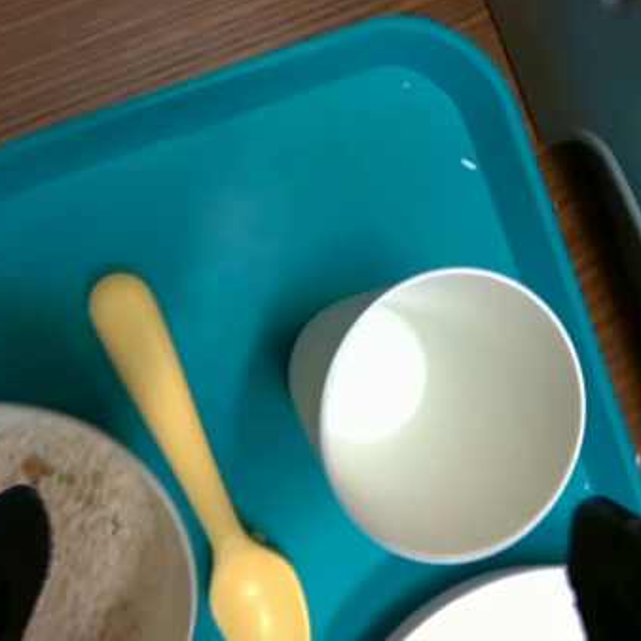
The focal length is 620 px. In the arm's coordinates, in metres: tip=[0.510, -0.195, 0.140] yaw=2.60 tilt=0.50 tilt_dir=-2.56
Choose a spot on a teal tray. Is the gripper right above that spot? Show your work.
Teal tray: at (323, 173)
Where the gripper would land: (221, 386)
Gap right in the image ≈ 0.038 m
Gap up in the image ≈ 0.081 m
Image right, in the arm's axes = (cos(yaw), sin(yaw)) = (cos(2.60), sin(2.60)) = (-0.857, 0.516)
Image up, in the arm's axes = (-sin(yaw), cos(yaw)) = (-0.516, -0.857)
Move = gap right × image right + gap up × image up = 0.038 × (-0.857, 0.516) + 0.081 × (-0.516, -0.857) = (-0.074, -0.050) m
Target = tip + move = (0.510, -0.195) + (-0.074, -0.050) = (0.436, -0.245) m
Distance to move = √((-0.074)² + (-0.050)²) = 0.089 m
Lined up (within 0.02 m)? 0.089 ≥ 0.02, so no
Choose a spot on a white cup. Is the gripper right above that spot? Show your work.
White cup: at (437, 376)
Where the gripper would land: (221, 386)
Gap right in the image ≈ 0.075 m
Gap up in the image ≈ 0.005 m
Image right, in the arm's axes = (cos(yaw), sin(yaw)) = (cos(2.60), sin(2.60)) = (-0.857, 0.516)
Image up, in the arm's axes = (-sin(yaw), cos(yaw)) = (-0.516, -0.857)
Move = gap right × image right + gap up × image up = 0.075 × (-0.857, 0.516) + 0.005 × (-0.516, -0.857) = (-0.067, 0.034) m
Target = tip + move = (0.510, -0.195) + (-0.067, 0.034) = (0.443, -0.161) m
Distance to move = √((-0.067)² + 0.034²) = 0.075 m
Lined up (within 0.02 m)? 0.075 ≥ 0.02, so no
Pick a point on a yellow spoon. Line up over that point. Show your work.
Yellow spoon: at (256, 596)
Where the gripper would land: (221, 386)
Gap right in the image ≈ 0.012 m
Gap up in the image ≈ -0.077 m
Image right, in the arm's axes = (cos(yaw), sin(yaw)) = (cos(2.60), sin(2.60)) = (-0.857, 0.516)
Image up, in the arm's axes = (-sin(yaw), cos(yaw)) = (-0.516, -0.857)
Move = gap right × image right + gap up × image up = 0.012 × (-0.857, 0.516) + (-0.077) × (-0.516, -0.857) = (0.029, 0.072) m
Target = tip + move = (0.510, -0.195) + (0.029, 0.072) = (0.539, -0.123) m
Distance to move = √(0.029² + 0.072²) = 0.078 m
Lined up already (within 0.02 m)? 0.078 ≥ 0.02, so no
